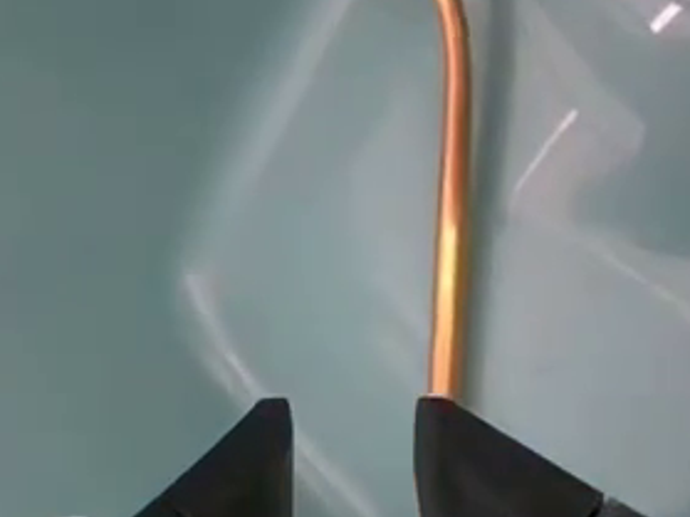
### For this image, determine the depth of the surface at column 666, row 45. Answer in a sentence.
From the viewpoint of this photo, the surface at column 666, row 45 is 5.0 inches away.

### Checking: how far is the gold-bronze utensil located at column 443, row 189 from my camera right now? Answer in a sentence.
The gold-bronze utensil located at column 443, row 189 sits 6.1 inches from the camera.

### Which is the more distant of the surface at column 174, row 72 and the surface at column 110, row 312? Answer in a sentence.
Of the surface at column 174, row 72 and the surface at column 110, row 312, the more remote from the camera is the surface at column 110, row 312.

